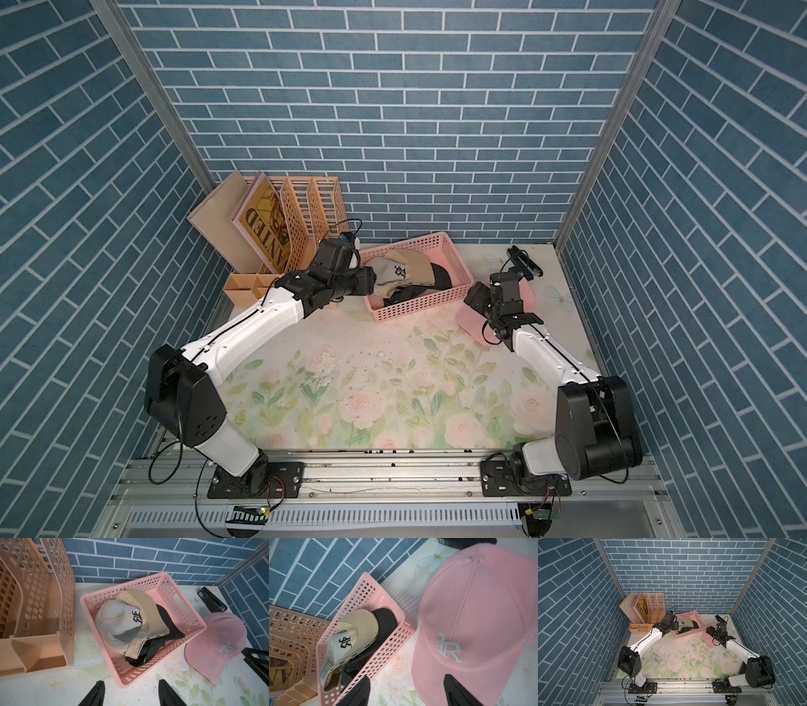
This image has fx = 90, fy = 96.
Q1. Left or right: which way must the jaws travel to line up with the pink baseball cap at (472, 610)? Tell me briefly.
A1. The answer is right.

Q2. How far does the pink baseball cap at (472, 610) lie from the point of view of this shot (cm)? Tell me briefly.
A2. Looks like 10.7 cm.

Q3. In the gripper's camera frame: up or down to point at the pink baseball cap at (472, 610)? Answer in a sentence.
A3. Go up to aim at the pink baseball cap at (472, 610).

